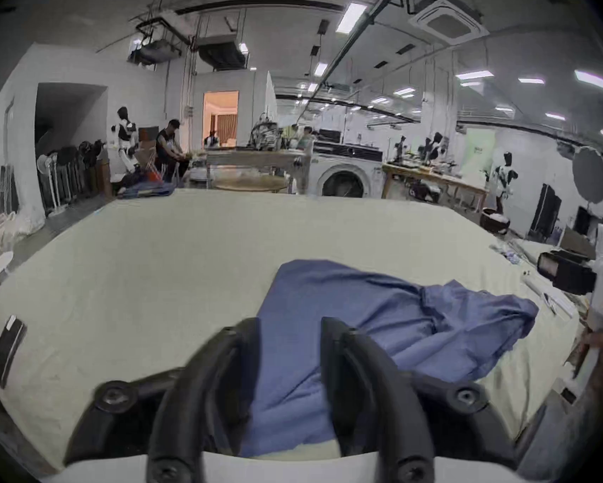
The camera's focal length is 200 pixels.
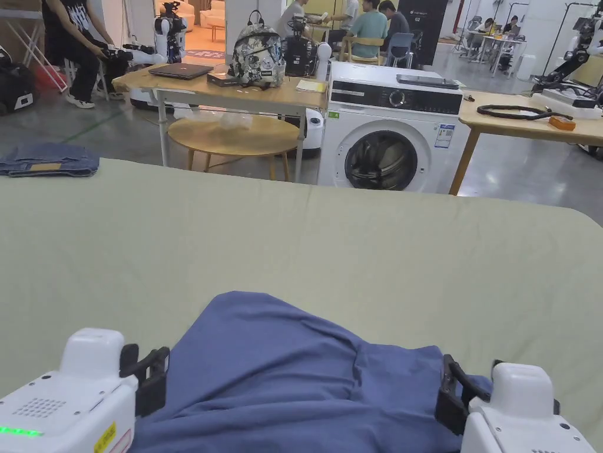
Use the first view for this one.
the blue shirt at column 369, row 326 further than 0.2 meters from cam yes
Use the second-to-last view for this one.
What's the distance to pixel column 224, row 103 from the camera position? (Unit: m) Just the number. 5.03
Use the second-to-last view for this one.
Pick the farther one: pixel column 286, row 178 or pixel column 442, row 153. pixel column 442, row 153
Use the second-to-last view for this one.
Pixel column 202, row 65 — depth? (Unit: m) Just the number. 4.08
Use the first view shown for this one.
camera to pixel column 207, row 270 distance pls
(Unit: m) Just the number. 0.39
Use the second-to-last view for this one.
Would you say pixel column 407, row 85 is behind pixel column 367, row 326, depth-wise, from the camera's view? yes
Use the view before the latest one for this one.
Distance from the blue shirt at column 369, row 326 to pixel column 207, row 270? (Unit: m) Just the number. 0.34
